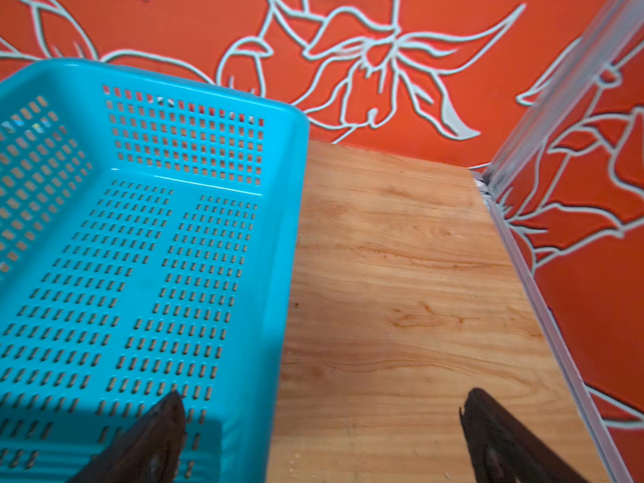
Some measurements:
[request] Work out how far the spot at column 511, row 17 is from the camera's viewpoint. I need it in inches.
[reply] approx. 14.4 in
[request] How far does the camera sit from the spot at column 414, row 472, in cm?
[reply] approx. 23.1 cm
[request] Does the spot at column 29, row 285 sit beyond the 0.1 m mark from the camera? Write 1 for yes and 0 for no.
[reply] 1
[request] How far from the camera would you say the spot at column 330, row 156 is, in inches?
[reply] approx. 17.7 in
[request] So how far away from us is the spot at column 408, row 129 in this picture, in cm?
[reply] approx. 48.2 cm
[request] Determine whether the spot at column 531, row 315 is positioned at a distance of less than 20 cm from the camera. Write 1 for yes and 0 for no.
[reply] 0
